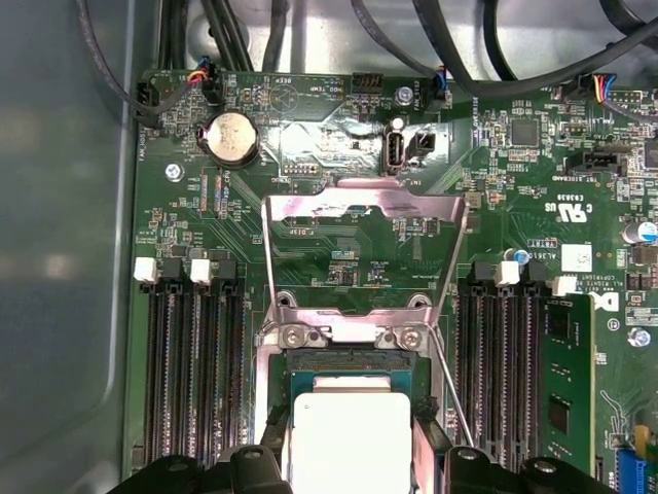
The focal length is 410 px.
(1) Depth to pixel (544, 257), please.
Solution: 17.1 cm.
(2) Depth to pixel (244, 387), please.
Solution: 16.3 cm.
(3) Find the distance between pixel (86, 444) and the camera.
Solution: 14.1 cm.
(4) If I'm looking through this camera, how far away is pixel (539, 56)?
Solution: 18.8 cm.
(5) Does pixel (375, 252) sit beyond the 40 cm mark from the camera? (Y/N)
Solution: N.
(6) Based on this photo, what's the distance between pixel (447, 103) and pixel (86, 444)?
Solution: 19.1 cm.
